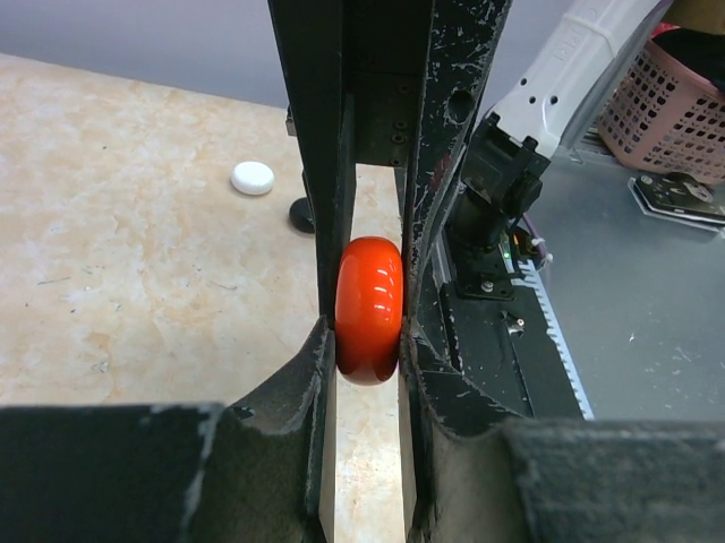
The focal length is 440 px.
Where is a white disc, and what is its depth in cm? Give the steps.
Pixel: (253, 178)
Opposite edges: (231, 178), (273, 178)
Size in the image = 273 - 231 = 42 px
Physical size ≈ 4.7 cm
Distance from the camera = focal length * physical size / size in the image = 440 * 4.7 / 42 = 49.2 cm
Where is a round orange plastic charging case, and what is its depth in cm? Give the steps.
Pixel: (368, 306)
Opposite edges: (369, 238), (369, 384)
Size in the image = 384 - 238 = 146 px
Physical size ≈ 4.5 cm
Distance from the camera = focal length * physical size / size in the image = 440 * 4.5 / 146 = 13.6 cm
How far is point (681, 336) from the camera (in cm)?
52.4
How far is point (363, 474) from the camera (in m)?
0.34
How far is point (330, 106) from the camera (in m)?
0.13
